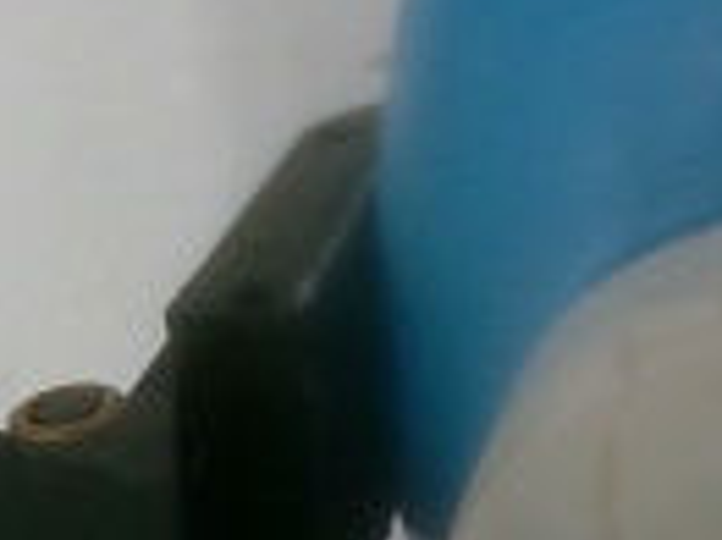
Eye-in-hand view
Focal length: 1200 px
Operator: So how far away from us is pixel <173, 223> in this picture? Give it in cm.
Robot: Approximately 33.2 centimetres.
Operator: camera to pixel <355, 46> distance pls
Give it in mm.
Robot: 302 millimetres.
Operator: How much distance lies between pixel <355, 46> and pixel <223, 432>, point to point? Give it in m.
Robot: roughly 0.230 metres
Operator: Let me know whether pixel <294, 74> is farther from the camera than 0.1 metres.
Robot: yep
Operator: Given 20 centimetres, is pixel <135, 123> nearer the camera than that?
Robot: nope
